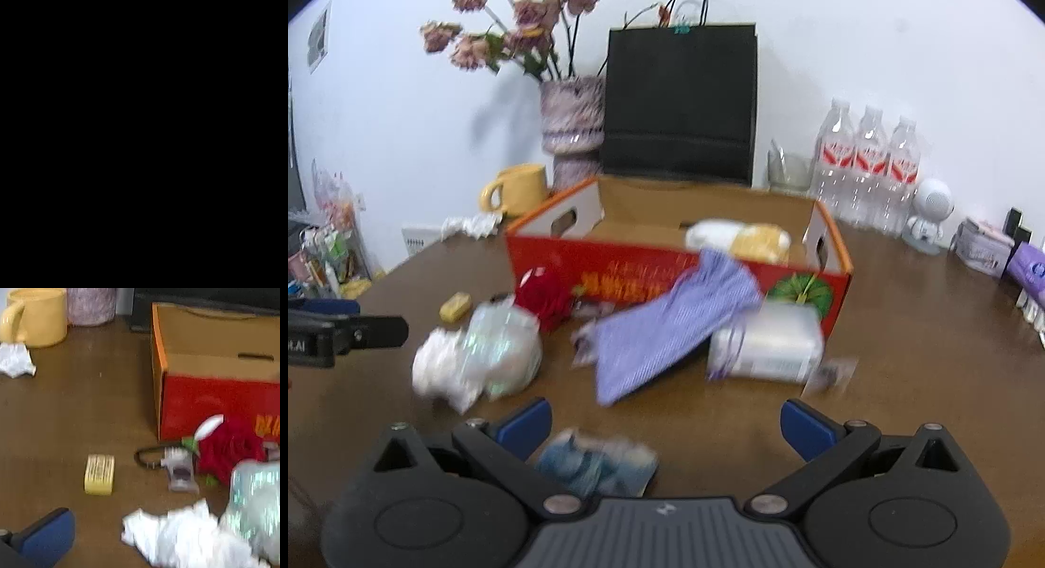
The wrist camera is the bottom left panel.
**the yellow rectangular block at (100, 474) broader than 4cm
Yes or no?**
No

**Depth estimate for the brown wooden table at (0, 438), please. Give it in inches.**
12.1in or so.

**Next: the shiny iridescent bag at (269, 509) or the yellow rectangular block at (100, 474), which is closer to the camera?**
The shiny iridescent bag is nearer the lens.

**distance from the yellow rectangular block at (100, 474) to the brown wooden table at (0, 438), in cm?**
Around 12.2cm.

